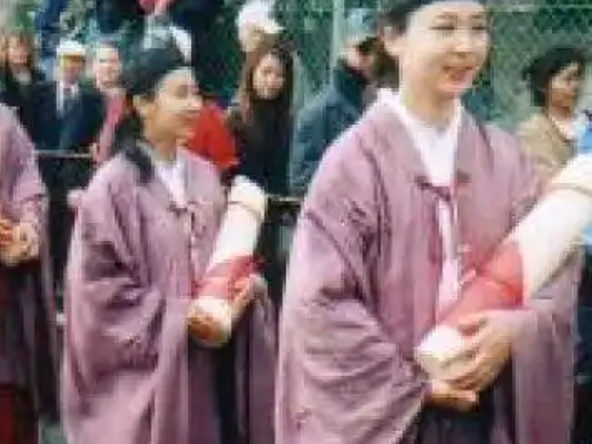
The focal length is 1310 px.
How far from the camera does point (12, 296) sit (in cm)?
456

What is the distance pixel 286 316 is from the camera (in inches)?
108

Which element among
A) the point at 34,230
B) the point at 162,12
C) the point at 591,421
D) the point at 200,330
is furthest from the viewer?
the point at 162,12

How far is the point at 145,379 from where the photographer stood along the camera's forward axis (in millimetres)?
3542

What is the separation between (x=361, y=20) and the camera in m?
6.93

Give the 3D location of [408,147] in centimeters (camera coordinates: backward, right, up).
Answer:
(-275, 23, 15)

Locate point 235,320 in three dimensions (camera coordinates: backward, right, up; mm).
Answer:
(-3572, -166, -268)

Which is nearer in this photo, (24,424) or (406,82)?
(406,82)

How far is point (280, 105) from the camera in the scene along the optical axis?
6.85 metres

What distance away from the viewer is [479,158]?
2833 mm

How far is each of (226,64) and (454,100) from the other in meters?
5.65

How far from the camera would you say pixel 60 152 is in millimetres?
8411

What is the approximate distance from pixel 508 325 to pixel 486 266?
4.8 inches

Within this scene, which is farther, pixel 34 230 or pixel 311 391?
pixel 34 230

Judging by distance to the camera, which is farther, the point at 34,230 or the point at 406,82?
the point at 34,230

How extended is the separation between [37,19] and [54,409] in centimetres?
743

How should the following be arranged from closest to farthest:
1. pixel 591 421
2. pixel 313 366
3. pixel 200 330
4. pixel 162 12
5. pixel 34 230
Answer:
pixel 313 366 → pixel 200 330 → pixel 34 230 → pixel 591 421 → pixel 162 12

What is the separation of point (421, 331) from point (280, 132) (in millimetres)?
4274

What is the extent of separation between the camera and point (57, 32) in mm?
11230

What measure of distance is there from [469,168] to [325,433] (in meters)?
0.63

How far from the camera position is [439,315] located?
269 centimetres

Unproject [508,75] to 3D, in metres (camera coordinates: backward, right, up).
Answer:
(-7.08, 1.11, 0.77)

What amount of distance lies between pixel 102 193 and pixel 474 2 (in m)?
1.28
